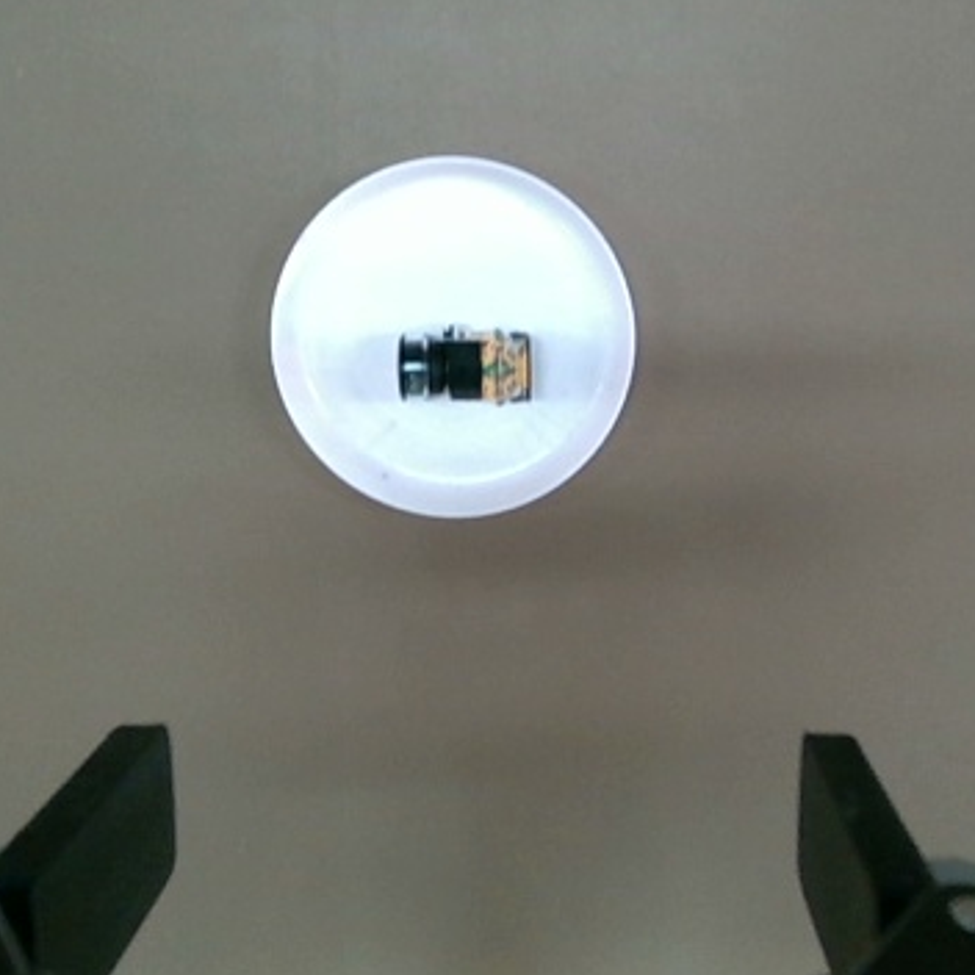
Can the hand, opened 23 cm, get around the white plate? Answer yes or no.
yes
